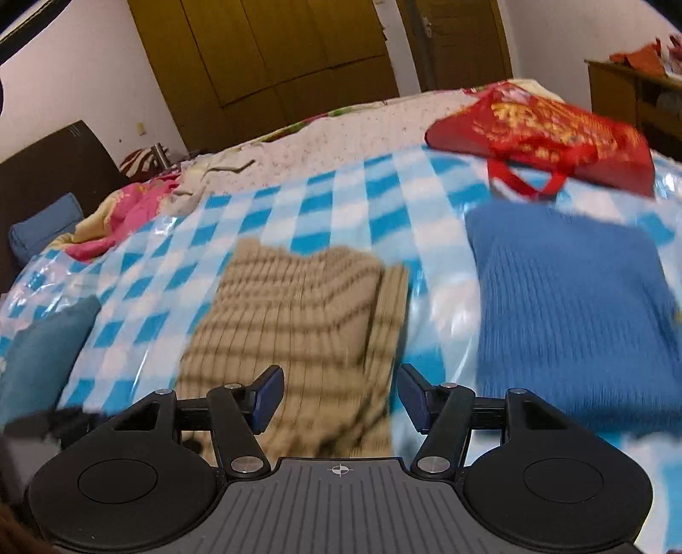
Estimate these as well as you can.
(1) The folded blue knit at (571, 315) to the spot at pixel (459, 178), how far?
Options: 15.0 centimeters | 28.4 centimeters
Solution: 28.4 centimeters
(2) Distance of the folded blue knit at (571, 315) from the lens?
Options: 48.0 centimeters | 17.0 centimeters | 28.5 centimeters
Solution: 17.0 centimeters
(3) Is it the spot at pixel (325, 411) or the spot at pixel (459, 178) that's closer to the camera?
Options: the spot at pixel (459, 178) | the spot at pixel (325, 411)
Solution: the spot at pixel (325, 411)
